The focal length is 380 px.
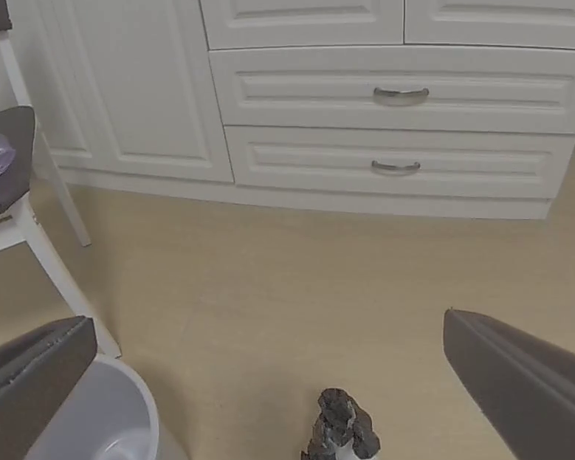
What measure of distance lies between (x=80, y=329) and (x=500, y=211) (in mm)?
981

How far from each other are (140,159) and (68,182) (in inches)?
14.77

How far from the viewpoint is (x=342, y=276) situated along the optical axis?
855 mm

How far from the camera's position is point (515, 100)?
26.20 inches

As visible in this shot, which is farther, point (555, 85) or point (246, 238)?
point (246, 238)

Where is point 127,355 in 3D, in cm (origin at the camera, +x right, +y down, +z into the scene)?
(-31.6, 26.5, 74.9)

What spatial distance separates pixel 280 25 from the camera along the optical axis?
2.152 feet

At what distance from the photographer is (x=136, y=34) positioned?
2.387 feet

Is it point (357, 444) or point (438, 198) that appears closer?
point (357, 444)

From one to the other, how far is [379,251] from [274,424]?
43.9 cm

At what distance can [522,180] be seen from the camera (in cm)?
80.0

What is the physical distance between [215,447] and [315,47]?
28.92 inches

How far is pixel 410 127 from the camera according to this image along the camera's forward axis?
75.8 centimetres

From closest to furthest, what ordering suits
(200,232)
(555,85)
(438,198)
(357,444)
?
(357,444) → (555,85) → (438,198) → (200,232)

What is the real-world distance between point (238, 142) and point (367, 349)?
53.2 cm

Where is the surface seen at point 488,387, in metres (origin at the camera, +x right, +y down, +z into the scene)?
(0.046, 0.038, 0.085)

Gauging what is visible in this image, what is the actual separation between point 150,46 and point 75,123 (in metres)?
0.388

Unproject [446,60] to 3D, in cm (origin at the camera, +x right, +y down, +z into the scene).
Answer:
(30.6, -30.3, 64.0)

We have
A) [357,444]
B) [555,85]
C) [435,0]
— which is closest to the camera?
[357,444]

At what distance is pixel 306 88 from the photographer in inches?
29.28

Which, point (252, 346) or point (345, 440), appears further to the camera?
point (252, 346)

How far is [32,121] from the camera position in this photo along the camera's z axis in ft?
2.004

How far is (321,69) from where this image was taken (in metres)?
0.704
